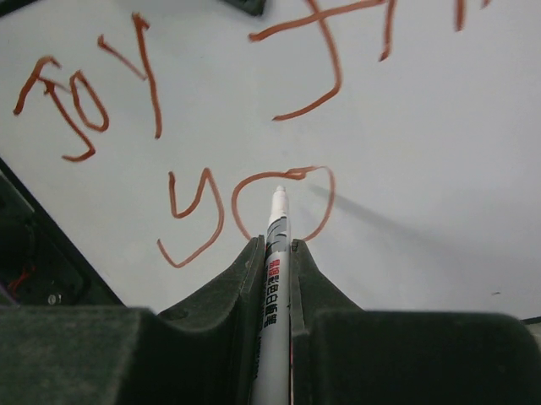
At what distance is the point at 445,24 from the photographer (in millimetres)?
169

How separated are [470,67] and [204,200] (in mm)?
165

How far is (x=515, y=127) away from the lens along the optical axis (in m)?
0.185

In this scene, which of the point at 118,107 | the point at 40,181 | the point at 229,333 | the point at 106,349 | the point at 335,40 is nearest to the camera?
the point at 106,349

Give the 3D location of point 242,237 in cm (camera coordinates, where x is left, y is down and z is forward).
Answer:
(1.8, 2.3, 23.8)

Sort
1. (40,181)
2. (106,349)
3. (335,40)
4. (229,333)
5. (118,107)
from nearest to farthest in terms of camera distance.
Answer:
(106,349)
(229,333)
(335,40)
(118,107)
(40,181)

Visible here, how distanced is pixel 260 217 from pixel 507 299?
16.8cm

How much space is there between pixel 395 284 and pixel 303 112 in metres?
0.127

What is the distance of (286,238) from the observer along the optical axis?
0.144 meters

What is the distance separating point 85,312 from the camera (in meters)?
0.035

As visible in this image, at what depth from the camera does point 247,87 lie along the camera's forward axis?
19.0 centimetres

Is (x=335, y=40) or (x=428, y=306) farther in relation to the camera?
(x=428, y=306)

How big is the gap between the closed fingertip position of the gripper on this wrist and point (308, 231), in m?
0.082

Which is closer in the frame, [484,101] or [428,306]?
[484,101]

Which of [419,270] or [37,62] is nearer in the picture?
[37,62]

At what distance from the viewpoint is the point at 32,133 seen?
211mm

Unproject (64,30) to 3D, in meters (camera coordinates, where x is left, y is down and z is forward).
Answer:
(0.098, -0.082, 0.180)

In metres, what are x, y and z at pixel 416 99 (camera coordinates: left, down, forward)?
(-0.076, -0.054, 0.187)

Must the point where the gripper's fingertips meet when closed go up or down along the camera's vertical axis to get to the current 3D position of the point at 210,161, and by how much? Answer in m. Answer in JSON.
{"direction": "up", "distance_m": 0.042}

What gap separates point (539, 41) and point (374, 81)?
0.081 metres

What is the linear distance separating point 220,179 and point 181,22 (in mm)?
86

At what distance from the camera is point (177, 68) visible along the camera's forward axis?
0.185 meters

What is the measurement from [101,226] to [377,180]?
0.177 m

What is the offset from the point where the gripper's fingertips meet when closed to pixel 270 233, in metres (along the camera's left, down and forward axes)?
(0.003, -0.005, 0.001)

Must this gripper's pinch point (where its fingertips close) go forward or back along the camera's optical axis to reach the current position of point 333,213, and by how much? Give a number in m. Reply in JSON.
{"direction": "forward", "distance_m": 0.072}

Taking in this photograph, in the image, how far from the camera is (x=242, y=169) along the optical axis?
0.216 meters

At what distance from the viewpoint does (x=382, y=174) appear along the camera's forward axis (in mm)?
207
